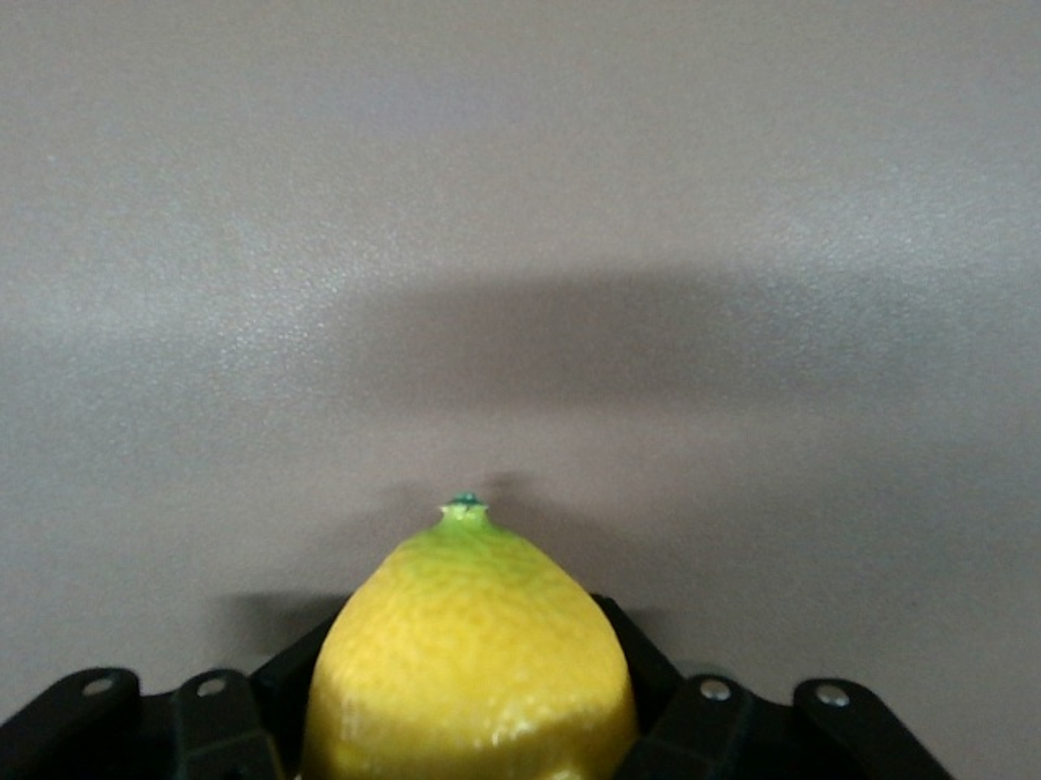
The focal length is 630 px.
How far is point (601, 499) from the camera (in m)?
0.14
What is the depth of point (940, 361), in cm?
14.4
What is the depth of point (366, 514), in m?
0.14
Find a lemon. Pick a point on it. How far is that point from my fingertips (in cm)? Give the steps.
Where the fingertips would meet: pixel (485, 635), depth ~ 16.4 cm
Lemon: pixel (472, 665), depth ~ 10.1 cm
Forward = object depth - fingertip depth = 10.1 - 16.4 = -6.3 cm
Right of the fingertips ~ 0.2 cm
Down from the fingertips ~ -1.9 cm
Total distance = sqrt(forward**2 + right**2 + down**2) = sqrt((-6.3)**2 + 0.2**2 + (-1.9)**2) = 6.6 cm
